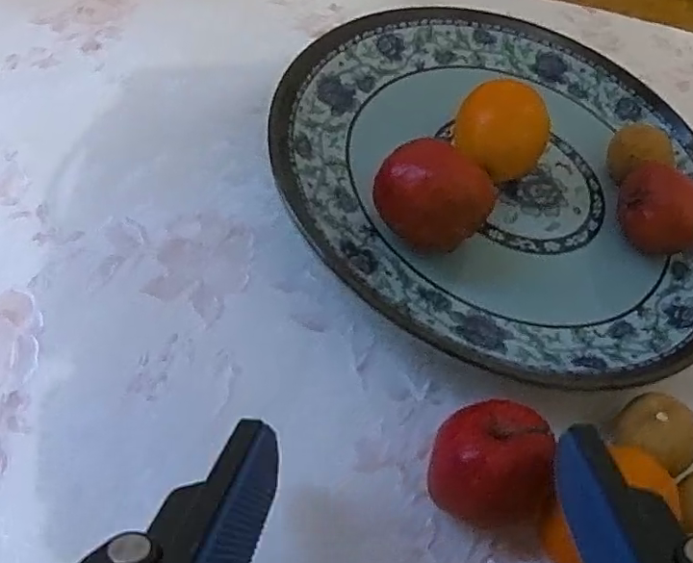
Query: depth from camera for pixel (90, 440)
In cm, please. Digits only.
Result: 13.6
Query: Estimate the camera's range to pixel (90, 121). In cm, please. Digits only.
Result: 19.9
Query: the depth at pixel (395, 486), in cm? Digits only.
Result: 14.0
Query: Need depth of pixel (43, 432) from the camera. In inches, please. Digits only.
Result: 5.3
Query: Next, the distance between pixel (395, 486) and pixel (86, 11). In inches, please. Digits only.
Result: 9.8
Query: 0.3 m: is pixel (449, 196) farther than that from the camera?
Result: No
